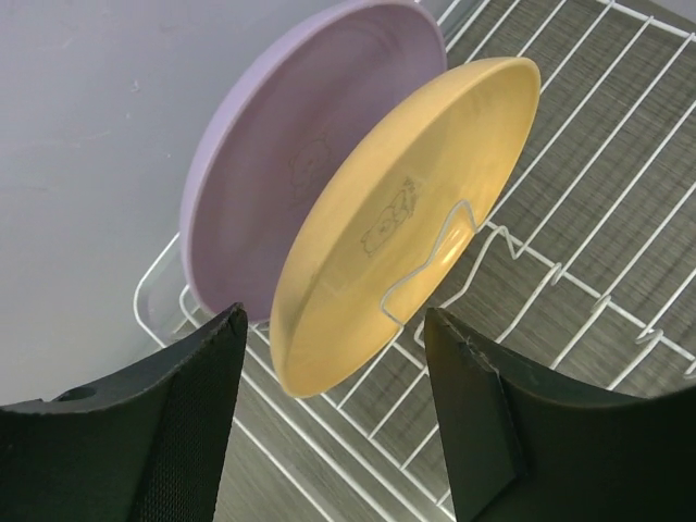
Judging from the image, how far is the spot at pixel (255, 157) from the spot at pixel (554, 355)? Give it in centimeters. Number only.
23.8
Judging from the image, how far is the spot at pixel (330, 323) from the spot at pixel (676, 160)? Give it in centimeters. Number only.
26.8
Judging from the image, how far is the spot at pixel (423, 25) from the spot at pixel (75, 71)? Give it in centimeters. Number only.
16.6
